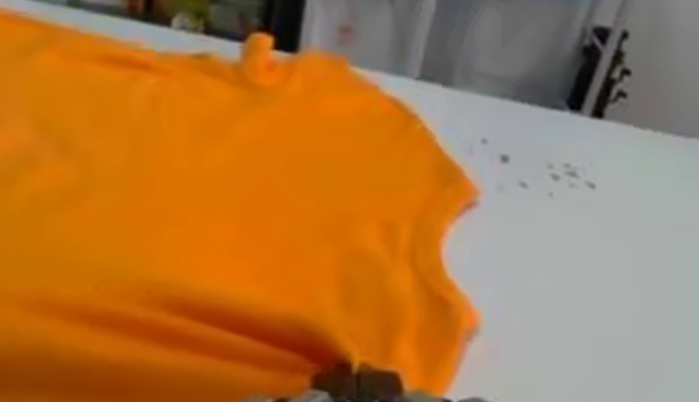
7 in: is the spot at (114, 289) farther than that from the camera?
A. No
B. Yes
B
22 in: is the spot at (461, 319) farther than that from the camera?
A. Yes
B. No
B
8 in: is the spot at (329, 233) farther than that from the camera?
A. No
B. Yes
B
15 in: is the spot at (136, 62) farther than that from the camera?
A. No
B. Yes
B
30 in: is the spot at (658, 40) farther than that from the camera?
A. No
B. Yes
B
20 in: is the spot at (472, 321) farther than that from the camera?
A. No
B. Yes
A
